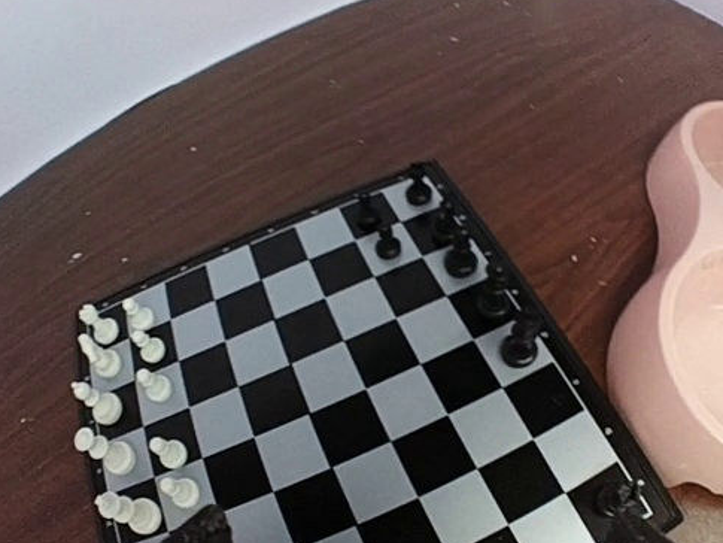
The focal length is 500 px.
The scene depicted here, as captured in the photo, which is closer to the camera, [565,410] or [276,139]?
[565,410]

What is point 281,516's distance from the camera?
22.4 cm

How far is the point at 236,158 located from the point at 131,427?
23.6 cm

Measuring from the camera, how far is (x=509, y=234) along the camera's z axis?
321mm

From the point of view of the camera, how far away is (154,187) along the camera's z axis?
0.408 metres

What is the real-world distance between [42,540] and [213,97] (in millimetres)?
415

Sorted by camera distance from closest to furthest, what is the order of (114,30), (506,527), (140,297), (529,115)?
(506,527) < (140,297) < (529,115) < (114,30)

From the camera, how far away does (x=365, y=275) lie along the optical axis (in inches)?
11.77

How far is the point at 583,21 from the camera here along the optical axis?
18.90 inches

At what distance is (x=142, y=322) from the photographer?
0.300 meters

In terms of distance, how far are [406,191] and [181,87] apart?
32.3 cm

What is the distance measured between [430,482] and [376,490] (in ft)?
0.085

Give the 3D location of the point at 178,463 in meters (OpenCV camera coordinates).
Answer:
(-0.100, 0.101, 0.244)

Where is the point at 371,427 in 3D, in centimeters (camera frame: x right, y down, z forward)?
(0.4, 7.8, 24.4)

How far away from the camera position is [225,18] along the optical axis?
20.43 inches

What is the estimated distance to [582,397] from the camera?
234 millimetres

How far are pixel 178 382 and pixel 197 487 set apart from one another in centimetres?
6.4

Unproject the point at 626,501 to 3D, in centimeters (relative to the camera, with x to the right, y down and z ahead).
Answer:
(12.5, 11.1, 19.9)

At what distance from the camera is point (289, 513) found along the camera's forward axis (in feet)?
0.736

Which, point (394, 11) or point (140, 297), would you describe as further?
point (394, 11)

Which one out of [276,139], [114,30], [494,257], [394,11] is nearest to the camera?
[494,257]

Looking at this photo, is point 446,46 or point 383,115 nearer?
point 383,115

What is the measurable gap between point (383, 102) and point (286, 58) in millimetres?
145
